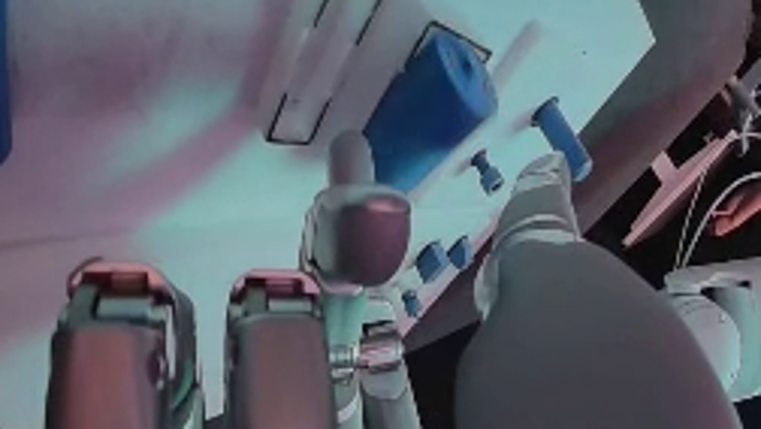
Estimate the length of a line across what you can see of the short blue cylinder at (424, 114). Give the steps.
Real span ≈ 2.7 cm
Opposite edges: (394, 85), (454, 144)
Apparent span = sqrt((454 - 394)^2 + (144 - 85)^2) = 84 px
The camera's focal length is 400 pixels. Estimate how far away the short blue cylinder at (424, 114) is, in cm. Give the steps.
Distance from the camera = focal length * real span / apparent span = 400 * 2.7 / 84 = 12.9 cm
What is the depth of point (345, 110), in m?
0.139
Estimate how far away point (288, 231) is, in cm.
19.3
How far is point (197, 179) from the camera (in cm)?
13.5
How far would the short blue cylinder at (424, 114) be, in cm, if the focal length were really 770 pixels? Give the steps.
Distance from the camera = focal length * real span / apparent span = 770 * 2.7 / 84 = 24.8 cm
